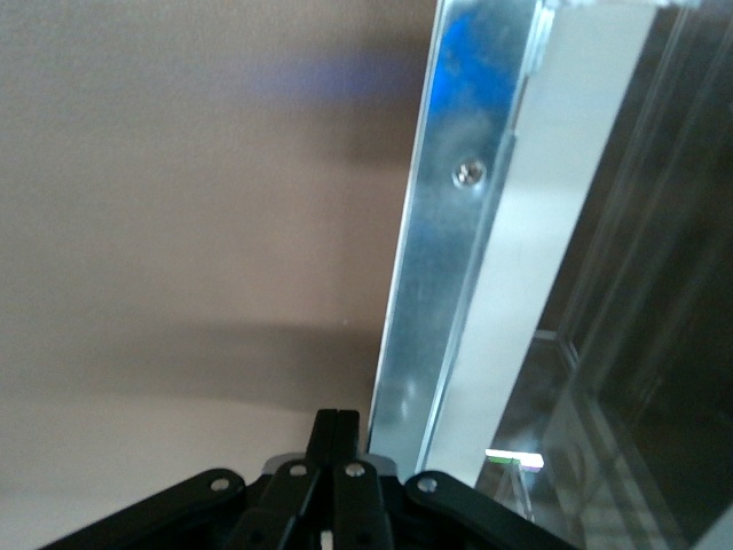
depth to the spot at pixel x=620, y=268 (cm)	14.9
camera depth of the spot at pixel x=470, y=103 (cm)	8.9
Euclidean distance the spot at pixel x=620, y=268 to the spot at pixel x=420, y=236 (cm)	8.6
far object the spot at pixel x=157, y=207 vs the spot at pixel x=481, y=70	spot at pixel x=157, y=207
